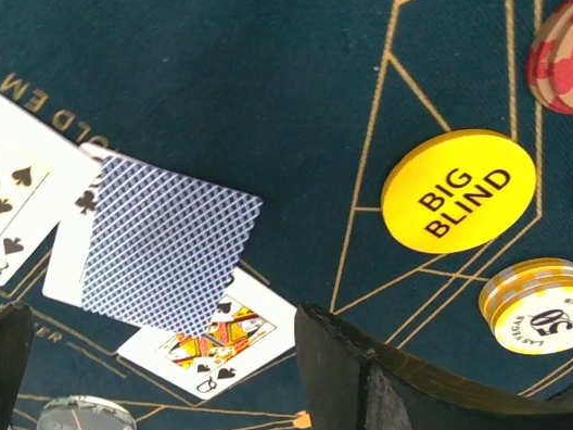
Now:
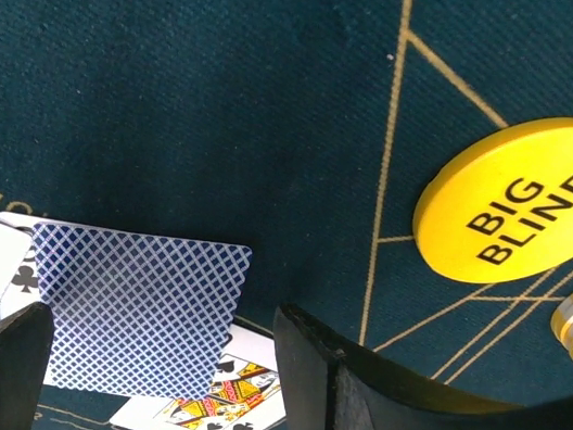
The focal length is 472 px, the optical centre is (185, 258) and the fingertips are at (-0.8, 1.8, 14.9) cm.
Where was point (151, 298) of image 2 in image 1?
[178, 233]
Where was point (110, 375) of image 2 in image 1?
[129, 302]
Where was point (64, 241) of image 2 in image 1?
[125, 174]
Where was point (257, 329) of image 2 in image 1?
[255, 275]
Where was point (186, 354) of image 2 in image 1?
[194, 290]
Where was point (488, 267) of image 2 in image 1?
[432, 239]
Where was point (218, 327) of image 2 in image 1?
[225, 267]
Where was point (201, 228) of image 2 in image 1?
[228, 178]
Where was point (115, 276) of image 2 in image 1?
[155, 209]
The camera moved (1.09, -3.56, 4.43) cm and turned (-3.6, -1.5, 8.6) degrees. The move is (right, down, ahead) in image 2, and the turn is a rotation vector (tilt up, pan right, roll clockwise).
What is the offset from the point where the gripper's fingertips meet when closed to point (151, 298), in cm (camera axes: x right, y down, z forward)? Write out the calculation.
In image 1: (178, 233)
Lens distortion: small
Without the rotation = (178, 233) rotated by (3.6, 1.5, -8.6) degrees = (184, 204)
Parallax in y = 204 - 298 = -94 px
Pixels from centre = 204 - 258 = -54 px
Depth = (focal length * move down - pixels from centre * move ahead) / parallax = (472 * (-3.56) - (-54) * 4.43) / (-94) = (-1680.32 - (-239.22)) / (-94) = -1441.1 / (-94) = 15.3 cm
Right of the camera = (x - centre x) * depth / focal length = (151 - 185) * 15.3 / 472 = -1.1 cm
Down from the camera = (y - centre y) * depth / focal length = (298 - 258) * 15.3 / 472 = 1.3 cm
Offset = (right, down, depth) - fingertips = (-1.1, 1.3, 15.3) - (-0.8, 1.8, 14.9) = (-0.3, -0.5, 0.4) cm
If I closed now, would that point be between the fingertips? maybe
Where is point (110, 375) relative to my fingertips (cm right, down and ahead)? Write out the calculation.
In image 1: (129, 302)
Lens distortion: small
Without the rotation = (129, 302) rotated by (3.6, 1.5, -8.6) degrees = (147, 279)
Parallax in y = 279 - 375 = -96 px
Pixels from centre = 279 - 258 = 21 px
Depth = (focal length * move down - pixels from centre * move ahead) / parallax = (472 * (-3.56) - 21 * 4.43) / (-96) = (-1680.32 - 93.03) / (-96) = -1773.35 / (-96) = 18.5 cm
Right of the camera = (x - centre x) * depth / focal length = (110 - 185) * 18.5 / 472 = -2.9 cm
Down from the camera = (y - centre y) * depth / focal length = (375 - 258) * 18.5 / 472 = 4.6 cm
Offset = (right, down, depth) - fingertips = (-2.9, 4.6, 18.5) - (-0.8, 1.8, 14.9) = (-2.1, 2.8, 3.6) cm
If I closed now, would that point be between the fingertips? no
